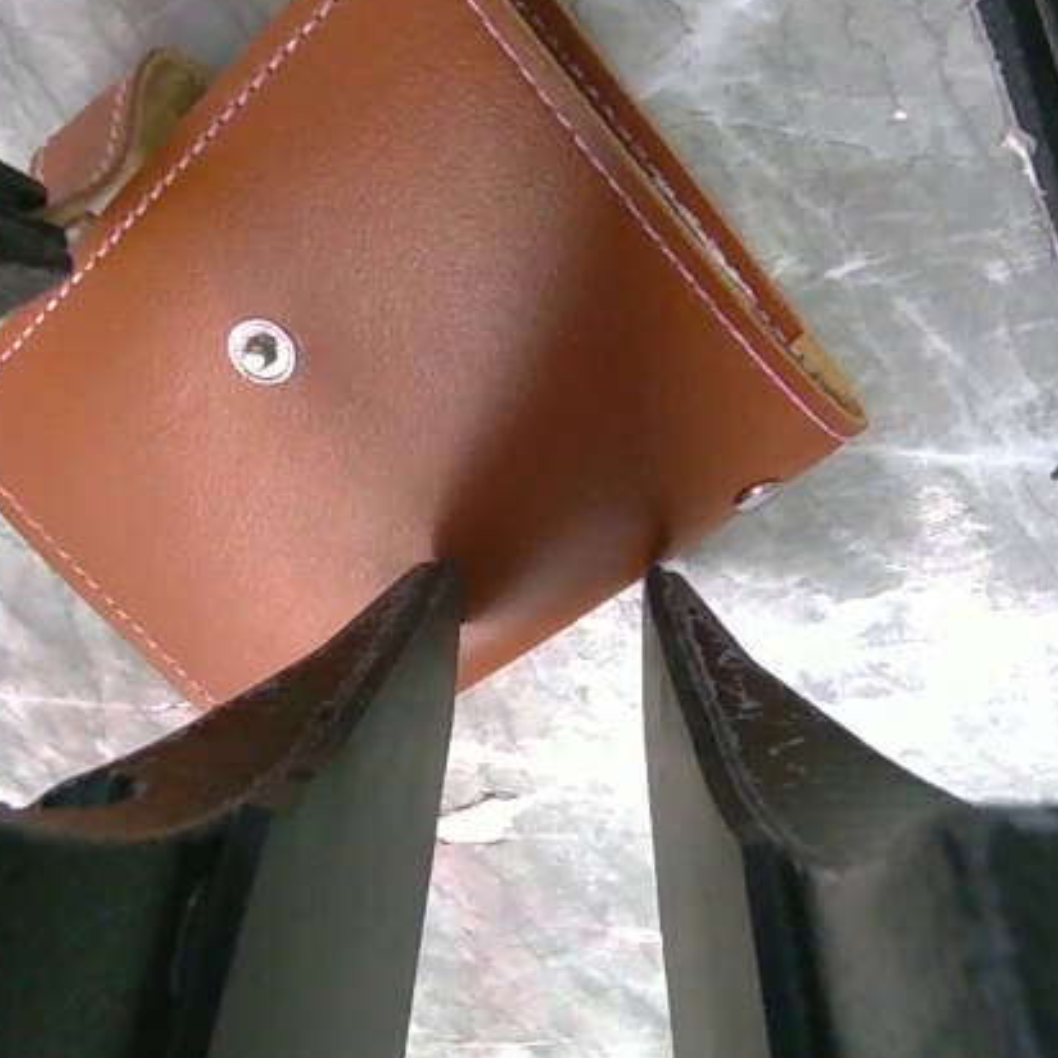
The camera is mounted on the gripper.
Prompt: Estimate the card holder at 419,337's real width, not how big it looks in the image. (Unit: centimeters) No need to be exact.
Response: 10 cm

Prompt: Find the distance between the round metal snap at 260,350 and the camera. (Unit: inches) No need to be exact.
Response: 5 in

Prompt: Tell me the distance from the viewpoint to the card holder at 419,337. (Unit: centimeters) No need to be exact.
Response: 13 cm

